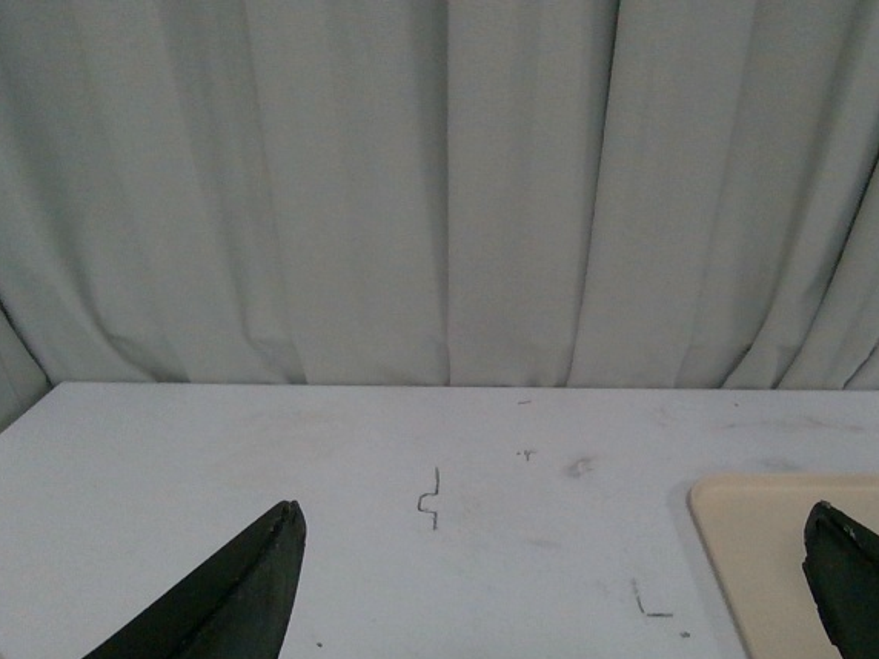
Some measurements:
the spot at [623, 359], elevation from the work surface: 1.7 inches
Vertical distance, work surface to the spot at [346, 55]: 12.0 inches
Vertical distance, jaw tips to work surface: 10.1 inches
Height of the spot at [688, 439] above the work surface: 0.0 inches
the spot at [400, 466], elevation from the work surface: 0.0 inches
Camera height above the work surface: 12.9 inches
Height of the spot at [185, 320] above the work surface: 3.4 inches
